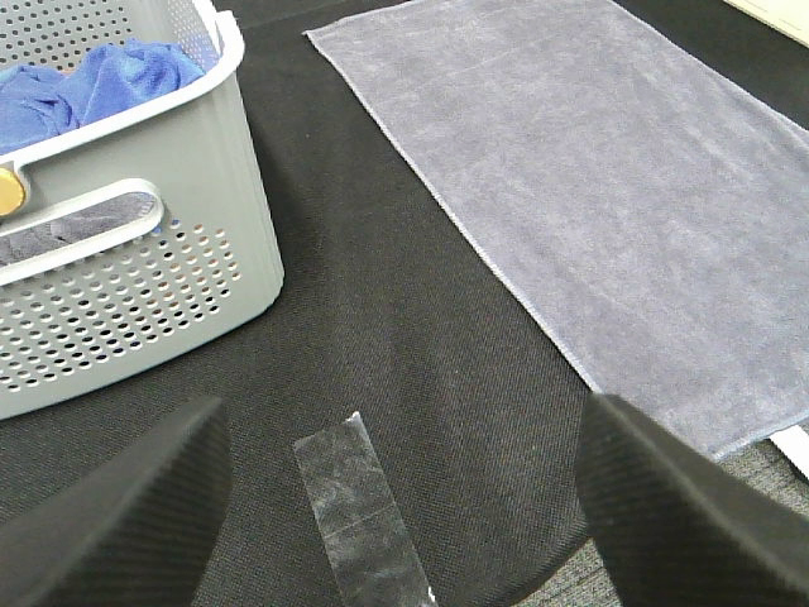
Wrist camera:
measured depth of the grey cloth at <630, 192> (cm)	51.4
lateral correction for the grey cloth at <630, 192>	right
